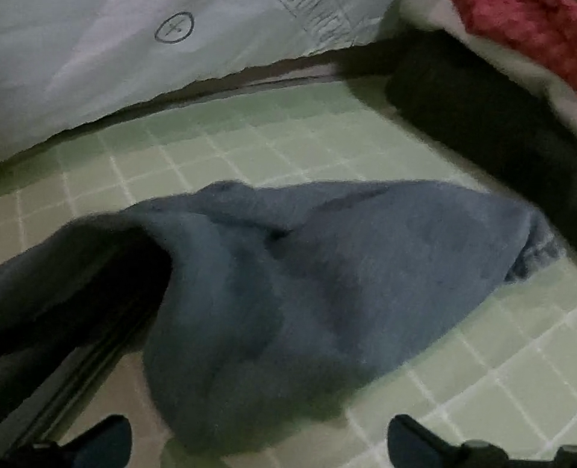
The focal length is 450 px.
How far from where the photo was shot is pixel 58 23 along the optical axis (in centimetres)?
23.4

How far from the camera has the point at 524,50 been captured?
10.64 inches

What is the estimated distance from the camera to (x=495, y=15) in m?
0.28

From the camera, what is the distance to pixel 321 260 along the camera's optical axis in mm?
197

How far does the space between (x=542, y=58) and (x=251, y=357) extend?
271 millimetres

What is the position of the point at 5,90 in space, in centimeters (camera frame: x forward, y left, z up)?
(24.5, 18.3, 10.4)

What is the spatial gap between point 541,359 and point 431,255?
0.09 meters

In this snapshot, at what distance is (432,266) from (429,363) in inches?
1.80

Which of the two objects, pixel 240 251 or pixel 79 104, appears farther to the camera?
pixel 79 104

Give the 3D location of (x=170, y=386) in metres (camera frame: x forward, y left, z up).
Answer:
(0.149, 0.042, -0.054)

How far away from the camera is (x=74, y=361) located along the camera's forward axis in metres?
0.17

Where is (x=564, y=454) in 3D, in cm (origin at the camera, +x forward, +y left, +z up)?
(7.4, -6.0, -4.4)

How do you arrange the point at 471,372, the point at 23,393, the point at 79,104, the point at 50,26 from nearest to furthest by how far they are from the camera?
the point at 23,393 < the point at 471,372 < the point at 50,26 < the point at 79,104

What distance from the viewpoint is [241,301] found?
184 mm

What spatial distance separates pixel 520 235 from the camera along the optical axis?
224 mm

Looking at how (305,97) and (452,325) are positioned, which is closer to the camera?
(452,325)

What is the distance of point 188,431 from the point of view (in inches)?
5.69

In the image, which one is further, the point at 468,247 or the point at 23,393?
the point at 468,247

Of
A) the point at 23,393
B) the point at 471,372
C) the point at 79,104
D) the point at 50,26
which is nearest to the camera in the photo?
the point at 23,393

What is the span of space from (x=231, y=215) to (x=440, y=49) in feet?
0.84

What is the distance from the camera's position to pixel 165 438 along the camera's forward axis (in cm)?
16.2

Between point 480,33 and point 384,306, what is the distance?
0.785 feet

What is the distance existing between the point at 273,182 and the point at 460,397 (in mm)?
181
